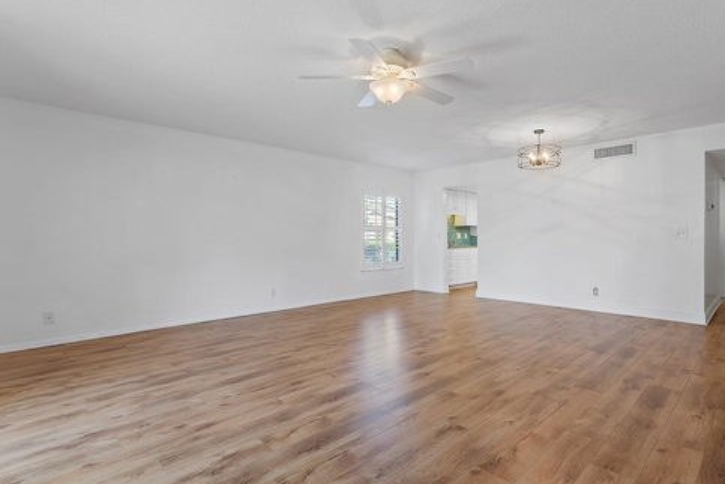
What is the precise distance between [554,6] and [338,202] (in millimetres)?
5081

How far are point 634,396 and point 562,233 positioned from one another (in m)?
3.67

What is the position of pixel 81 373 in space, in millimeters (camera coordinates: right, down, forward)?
(-2361, 1126, 3553)

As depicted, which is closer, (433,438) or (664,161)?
(433,438)

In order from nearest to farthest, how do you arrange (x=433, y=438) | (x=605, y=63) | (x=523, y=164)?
(x=433, y=438)
(x=605, y=63)
(x=523, y=164)

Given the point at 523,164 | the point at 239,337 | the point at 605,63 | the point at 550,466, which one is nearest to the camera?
the point at 550,466

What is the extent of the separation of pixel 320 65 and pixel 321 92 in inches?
23.0

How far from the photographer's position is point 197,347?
165 inches

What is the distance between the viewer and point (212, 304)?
562 cm

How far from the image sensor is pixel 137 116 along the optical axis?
190 inches

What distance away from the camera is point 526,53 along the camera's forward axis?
8.94 ft

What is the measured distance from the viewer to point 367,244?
7387 millimetres

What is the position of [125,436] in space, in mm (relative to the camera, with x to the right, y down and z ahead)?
(-1356, 1136, 2388)

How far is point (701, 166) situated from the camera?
14.0 feet

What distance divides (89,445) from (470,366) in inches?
104

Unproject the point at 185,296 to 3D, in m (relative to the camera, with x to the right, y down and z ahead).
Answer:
(-2.33, 0.74, 5.41)

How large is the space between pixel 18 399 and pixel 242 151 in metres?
3.82

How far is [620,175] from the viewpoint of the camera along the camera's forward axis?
16.4 ft

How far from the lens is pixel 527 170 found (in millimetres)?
6125

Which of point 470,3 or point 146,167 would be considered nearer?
point 470,3

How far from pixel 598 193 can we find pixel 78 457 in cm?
618

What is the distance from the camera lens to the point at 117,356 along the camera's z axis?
3.99m
